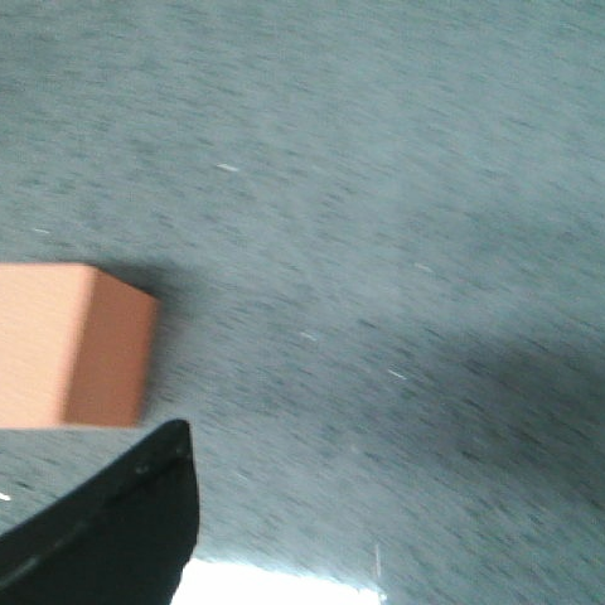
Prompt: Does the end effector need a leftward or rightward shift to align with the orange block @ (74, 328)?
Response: Left.

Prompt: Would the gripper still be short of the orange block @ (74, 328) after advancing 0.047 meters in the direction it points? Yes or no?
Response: Yes.

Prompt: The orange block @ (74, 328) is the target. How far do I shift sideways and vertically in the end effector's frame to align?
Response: Left by 0.117 meters / down by 0.020 meters.

